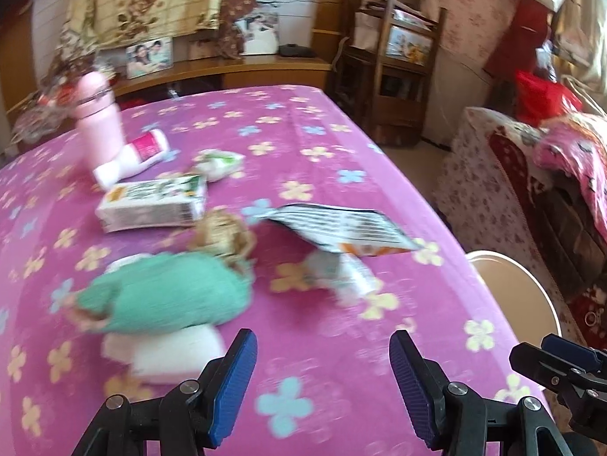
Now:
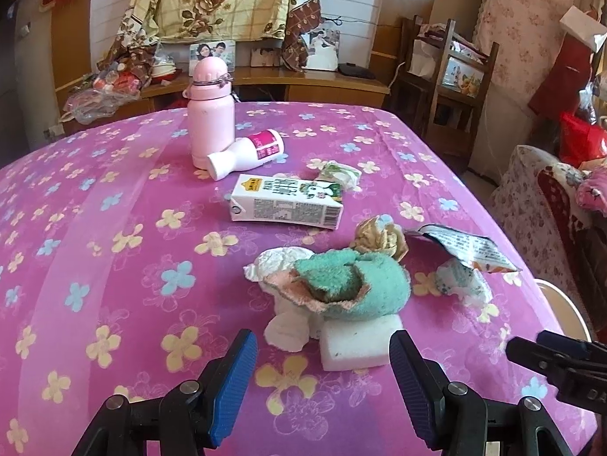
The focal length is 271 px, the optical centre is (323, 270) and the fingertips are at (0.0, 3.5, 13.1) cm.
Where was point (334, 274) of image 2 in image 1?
[100, 291]
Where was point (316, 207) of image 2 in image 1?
[167, 207]
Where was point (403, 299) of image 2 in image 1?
[216, 305]
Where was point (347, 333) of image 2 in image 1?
[148, 348]
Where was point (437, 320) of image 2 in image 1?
[298, 321]
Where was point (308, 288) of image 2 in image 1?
[79, 309]
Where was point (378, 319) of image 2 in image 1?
[177, 332]
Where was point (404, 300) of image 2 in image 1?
[223, 305]
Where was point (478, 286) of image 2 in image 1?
[348, 276]
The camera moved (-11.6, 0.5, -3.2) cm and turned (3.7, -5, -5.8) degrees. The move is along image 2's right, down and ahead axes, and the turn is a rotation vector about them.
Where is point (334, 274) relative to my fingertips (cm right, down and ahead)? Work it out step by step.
Match in image 1: (100, 291)
Lens distortion: too large to triangulate
Depth ≈ 14.8 cm
Right of the camera = (x - centre x) × depth / focal length = (334 - 323) × 14.8 / 271 = 0.6 cm
Down from the camera = (y - centre y) × depth / focal length = (274 - 270) × 14.8 / 271 = 0.2 cm
Offset = (right, down, depth) - fingertips = (0.6, 0.2, 14.8) - (0.0, 3.5, 13.1) = (0.6, -3.3, 1.7) cm
Between the fingers? no
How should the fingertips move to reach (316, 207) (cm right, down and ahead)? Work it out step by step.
Match in image 1: (167, 207)
Lens distortion: too large to triangulate
Depth ≈ 27.7 cm
Right of the camera ≈ -0.7 cm
Down from the camera ≈ -6.6 cm
Offset = (right, down, depth) - fingertips = (-0.7, -6.6, 27.7) - (0.0, 3.5, 13.1) = (-0.7, -10.1, 14.6) cm
Between the fingers? no
